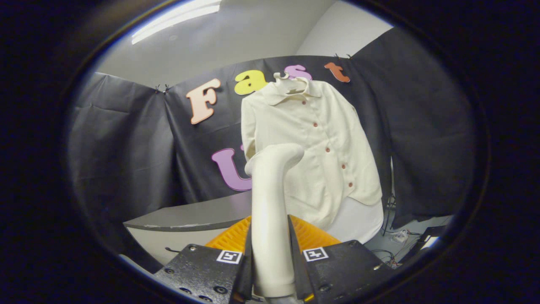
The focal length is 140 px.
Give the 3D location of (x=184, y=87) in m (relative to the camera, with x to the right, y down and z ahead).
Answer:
(-0.679, -0.614, 0.764)

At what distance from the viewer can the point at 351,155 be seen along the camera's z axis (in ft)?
1.37

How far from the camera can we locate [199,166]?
741 mm

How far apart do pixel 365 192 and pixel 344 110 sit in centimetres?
35.1

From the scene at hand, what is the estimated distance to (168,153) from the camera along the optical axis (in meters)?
0.61

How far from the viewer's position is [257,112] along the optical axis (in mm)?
431

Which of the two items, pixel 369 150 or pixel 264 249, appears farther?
pixel 369 150

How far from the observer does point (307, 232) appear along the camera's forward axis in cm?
10.1

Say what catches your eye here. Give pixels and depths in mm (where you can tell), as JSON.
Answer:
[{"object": "cream shirt", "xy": [312, 148], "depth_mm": 409}, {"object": "hanger", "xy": [291, 84]}]

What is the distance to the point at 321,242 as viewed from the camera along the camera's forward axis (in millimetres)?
81

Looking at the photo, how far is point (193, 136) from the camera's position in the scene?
735mm

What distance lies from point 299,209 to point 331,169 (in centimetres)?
16.7

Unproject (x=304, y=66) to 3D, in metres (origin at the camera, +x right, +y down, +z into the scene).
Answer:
(0.248, -0.820, 0.839)

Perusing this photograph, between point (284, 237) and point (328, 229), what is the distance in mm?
369

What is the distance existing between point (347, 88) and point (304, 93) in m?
0.70

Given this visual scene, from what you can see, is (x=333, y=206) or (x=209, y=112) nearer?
(x=333, y=206)

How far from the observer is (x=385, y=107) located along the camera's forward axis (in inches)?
29.95

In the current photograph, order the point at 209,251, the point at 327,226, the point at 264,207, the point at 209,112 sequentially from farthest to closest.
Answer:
the point at 209,112
the point at 327,226
the point at 264,207
the point at 209,251
